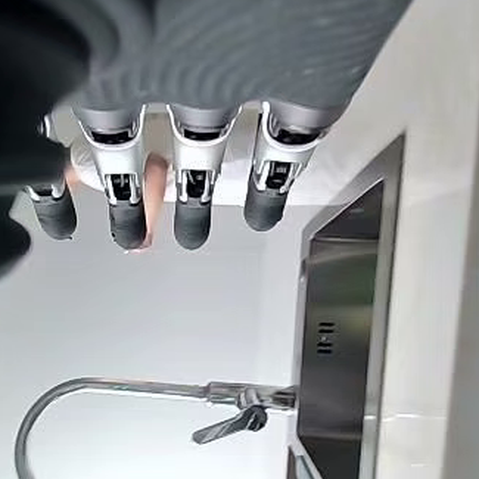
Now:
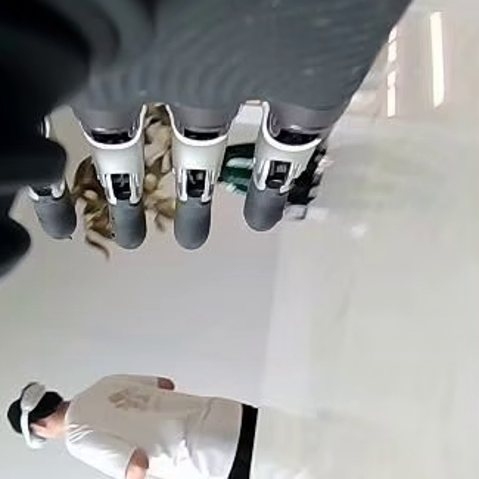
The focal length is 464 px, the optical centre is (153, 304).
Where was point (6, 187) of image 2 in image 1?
on the gripper
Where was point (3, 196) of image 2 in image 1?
on the gripper
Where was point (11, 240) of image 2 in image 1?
on the gripper
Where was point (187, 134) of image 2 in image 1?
on the gripper
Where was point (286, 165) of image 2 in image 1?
on the gripper
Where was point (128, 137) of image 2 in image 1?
on the gripper
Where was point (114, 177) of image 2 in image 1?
on the gripper
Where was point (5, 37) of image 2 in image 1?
on the gripper
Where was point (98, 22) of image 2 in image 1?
on the gripper
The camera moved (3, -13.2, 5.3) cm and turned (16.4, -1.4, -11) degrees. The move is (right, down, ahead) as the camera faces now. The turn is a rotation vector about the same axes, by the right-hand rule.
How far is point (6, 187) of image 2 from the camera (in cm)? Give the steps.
Same point in image 1: it moves with the camera, so can't triangulate
Depth ~ 6.5 cm
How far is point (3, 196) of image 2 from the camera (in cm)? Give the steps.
Same point in image 1: it moves with the camera, so can't triangulate
Depth ~ 6.6 cm
